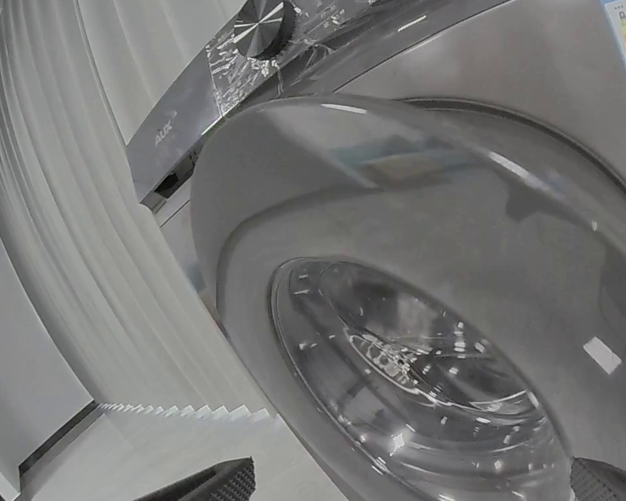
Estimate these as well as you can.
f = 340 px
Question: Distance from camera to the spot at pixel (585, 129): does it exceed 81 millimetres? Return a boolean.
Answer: true

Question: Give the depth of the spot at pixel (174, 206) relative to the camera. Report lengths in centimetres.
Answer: approximately 42.6 centimetres

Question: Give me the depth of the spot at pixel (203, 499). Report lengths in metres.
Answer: approximately 0.075 metres

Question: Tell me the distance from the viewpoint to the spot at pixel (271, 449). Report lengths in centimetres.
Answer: approximately 110.2 centimetres

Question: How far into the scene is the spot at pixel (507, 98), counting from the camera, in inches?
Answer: approximately 7.6 inches

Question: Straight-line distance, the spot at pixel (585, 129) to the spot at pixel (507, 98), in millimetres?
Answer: approximately 57 millimetres

